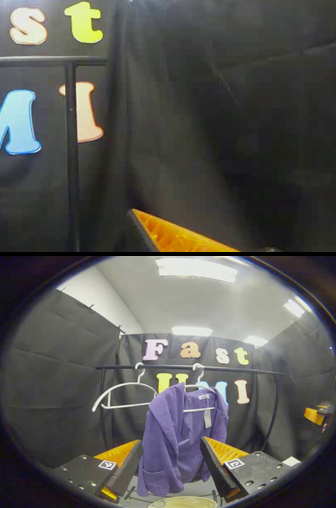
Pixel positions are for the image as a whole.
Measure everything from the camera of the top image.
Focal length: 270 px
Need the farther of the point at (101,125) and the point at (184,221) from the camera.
The point at (101,125).
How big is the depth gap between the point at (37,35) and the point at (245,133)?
0.320 meters.
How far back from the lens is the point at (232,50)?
0.801 meters.
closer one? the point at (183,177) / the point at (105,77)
The point at (183,177).
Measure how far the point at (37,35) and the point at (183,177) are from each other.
0.994 meters.
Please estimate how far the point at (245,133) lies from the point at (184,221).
0.417 meters.
